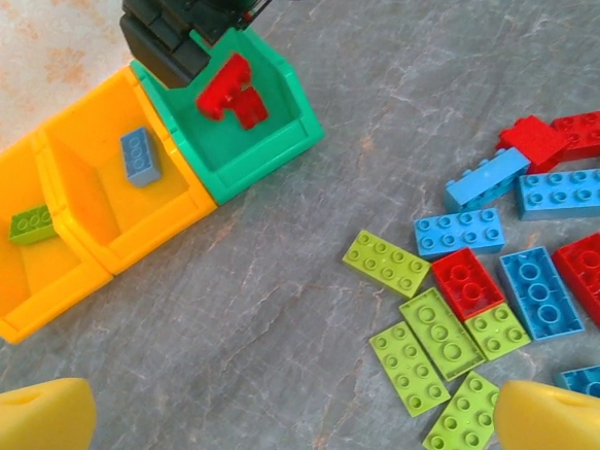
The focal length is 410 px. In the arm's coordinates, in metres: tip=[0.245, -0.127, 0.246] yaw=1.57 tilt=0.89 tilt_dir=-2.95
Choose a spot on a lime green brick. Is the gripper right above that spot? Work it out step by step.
Lime green brick: pixel (422, 391)
Spot straight below the gripper: (371, 418)
Offset right in the picture ≈ 0.038 m
Offset up in the picture ≈ 0.018 m
Picture right, in the arm's axes = (cos(yaw), sin(yaw)) = (cos(1.57), sin(1.57)) = (0.001, 1.000)
Picture up, in the arm's axes = (-sin(yaw), cos(yaw)) = (-1.000, 0.001)
Move = offset right · picture right + offset up · picture up = 0.038 · (0.001, 1.000) + 0.018 · (-1.000, 0.001) = (-0.018, 0.038) m
Target = tip + move = (0.245, -0.127) + (-0.018, 0.038) = (0.227, -0.089) m
Distance to move = √((-0.018)² + 0.038²) = 0.042 m
Lined up (within 0.02 m)? 0.042 ≥ 0.02, so no
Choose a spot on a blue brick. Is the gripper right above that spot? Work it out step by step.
Blue brick: pixel (536, 292)
Spot straight below the gripper: (371, 418)
Offset right in the picture ≈ 0.127 m
Offset up in the picture ≈ 0.082 m
Picture right, in the arm's axes = (cos(yaw), sin(yaw)) = (cos(1.57), sin(1.57)) = (0.001, 1.000)
Picture up, in the arm's axes = (-sin(yaw), cos(yaw)) = (-1.000, 0.001)
Move = offset right · picture right + offset up · picture up = 0.127 · (0.001, 1.000) + 0.082 · (-1.000, 0.001) = (-0.082, 0.127) m
Target = tip + move = (0.245, -0.127) + (-0.082, 0.127) = (0.163, 0.000) m
Distance to move = √((-0.082)² + 0.127²) = 0.151 m
Lined up (within 0.02 m)? 0.151 ≥ 0.02, so no
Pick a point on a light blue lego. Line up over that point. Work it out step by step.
Light blue lego: pixel (440, 236)
Spot straight below the gripper: (371, 418)
Offset right in the picture ≈ 0.067 m
Offset up in the picture ≈ 0.133 m
Picture right, in the arm's axes = (cos(yaw), sin(yaw)) = (cos(1.57), sin(1.57)) = (0.001, 1.000)
Picture up, in the arm's axes = (-sin(yaw), cos(yaw)) = (-1.000, 0.001)
Move = offset right · picture right + offset up · picture up = 0.067 · (0.001, 1.000) + 0.133 · (-1.000, 0.001) = (-0.133, 0.067) m
Target = tip + move = (0.245, -0.127) + (-0.133, 0.067) = (0.112, -0.060) m
Distance to move = √((-0.133)² + 0.067²) = 0.149 m
Already lined up (within 0.02 m)? 0.149 ≥ 0.02, so no
